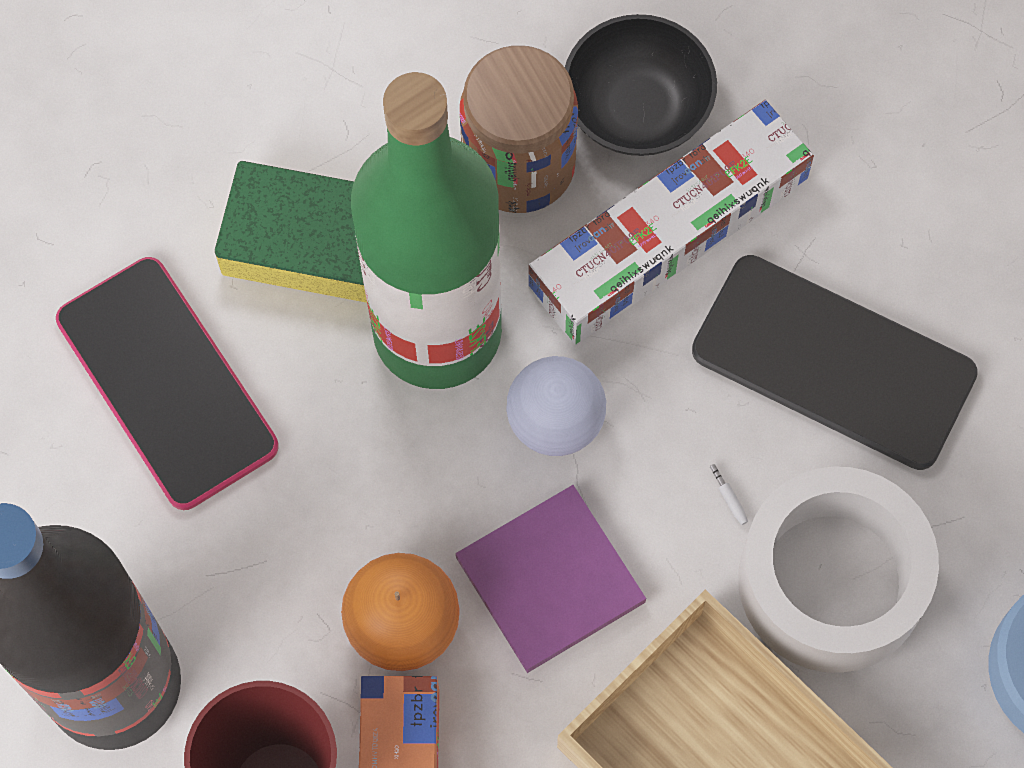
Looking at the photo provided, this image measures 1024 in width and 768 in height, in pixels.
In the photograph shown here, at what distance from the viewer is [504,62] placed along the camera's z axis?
1.355 m

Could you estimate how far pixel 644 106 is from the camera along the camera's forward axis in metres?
1.448

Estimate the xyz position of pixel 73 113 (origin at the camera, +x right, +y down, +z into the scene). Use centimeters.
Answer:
(-26.6, -16.4, 145.3)

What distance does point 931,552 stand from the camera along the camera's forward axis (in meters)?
1.309

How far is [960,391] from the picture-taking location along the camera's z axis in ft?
4.535

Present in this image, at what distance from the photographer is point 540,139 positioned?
1.341 metres

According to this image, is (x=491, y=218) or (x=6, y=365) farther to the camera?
(x=6, y=365)

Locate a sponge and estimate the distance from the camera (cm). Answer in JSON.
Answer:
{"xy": [290, 232], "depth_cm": 138.9}

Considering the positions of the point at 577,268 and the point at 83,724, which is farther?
the point at 577,268

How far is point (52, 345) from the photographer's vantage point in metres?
1.403

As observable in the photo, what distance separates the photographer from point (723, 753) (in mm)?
1319

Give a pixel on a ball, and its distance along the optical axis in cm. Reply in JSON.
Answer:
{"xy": [556, 406], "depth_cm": 133.1}

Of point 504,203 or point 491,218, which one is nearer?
point 491,218

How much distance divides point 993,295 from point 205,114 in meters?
0.484

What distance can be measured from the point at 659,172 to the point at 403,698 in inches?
14.25

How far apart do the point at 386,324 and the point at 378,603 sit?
0.154 meters

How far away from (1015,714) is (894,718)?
66 millimetres

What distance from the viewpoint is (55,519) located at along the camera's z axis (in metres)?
1.368

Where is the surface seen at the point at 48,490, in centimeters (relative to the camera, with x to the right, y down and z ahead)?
(-26.6, 6.1, 137.4)
